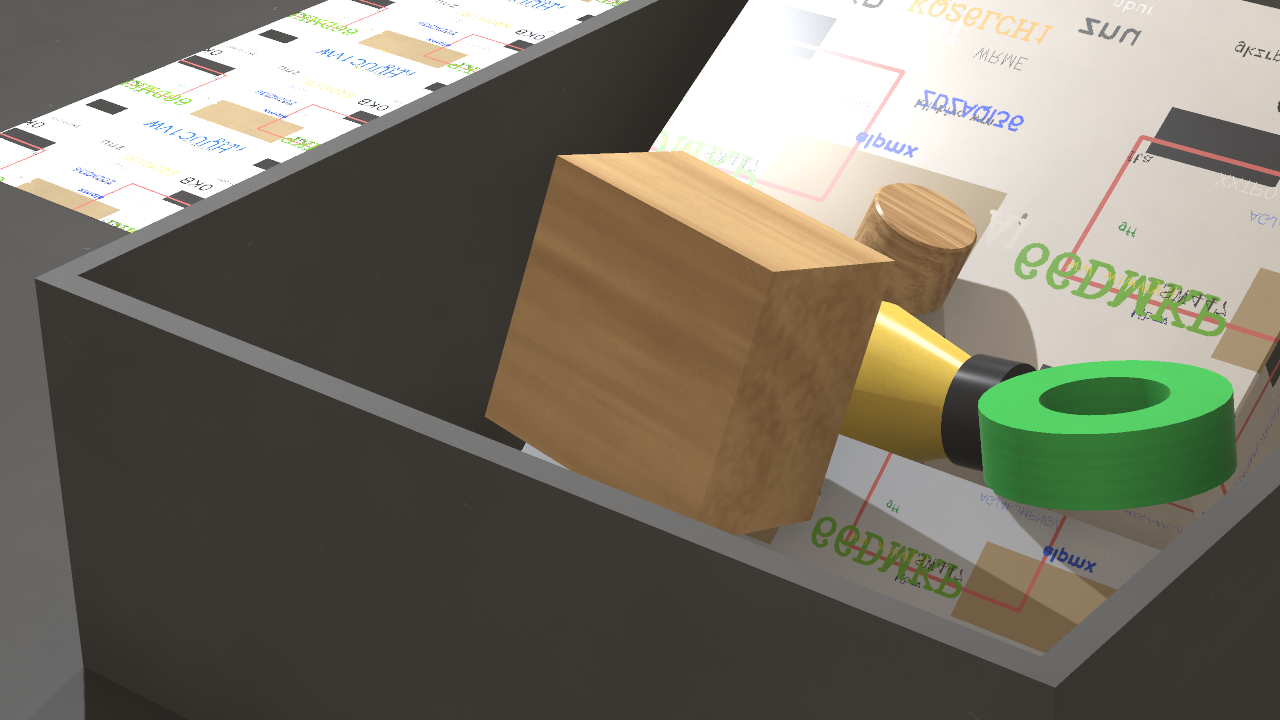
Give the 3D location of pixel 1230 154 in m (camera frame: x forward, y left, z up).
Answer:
(0.784, -0.167, 0.058)

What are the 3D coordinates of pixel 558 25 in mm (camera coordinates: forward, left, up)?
(1186, 35, 144)

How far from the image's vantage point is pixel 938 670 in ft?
1.845

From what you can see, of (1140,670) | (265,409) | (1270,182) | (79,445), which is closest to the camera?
(1140,670)

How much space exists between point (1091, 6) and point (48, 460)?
1.150 ft

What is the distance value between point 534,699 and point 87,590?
0.531 feet

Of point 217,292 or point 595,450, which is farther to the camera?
point 217,292

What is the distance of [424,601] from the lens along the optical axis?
65.9 centimetres

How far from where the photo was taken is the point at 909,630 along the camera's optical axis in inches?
22.17

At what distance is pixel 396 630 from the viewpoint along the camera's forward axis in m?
0.670

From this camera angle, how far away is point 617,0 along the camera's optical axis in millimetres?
1212

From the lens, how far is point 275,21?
1.194 metres

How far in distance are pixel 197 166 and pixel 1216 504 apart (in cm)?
55.3

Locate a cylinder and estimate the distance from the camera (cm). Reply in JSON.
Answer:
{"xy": [918, 244], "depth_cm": 76.1}

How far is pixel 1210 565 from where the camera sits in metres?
0.593

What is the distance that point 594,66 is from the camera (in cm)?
86.1

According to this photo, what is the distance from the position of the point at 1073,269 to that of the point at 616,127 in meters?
0.171

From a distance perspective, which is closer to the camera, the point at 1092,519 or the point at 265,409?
the point at 265,409
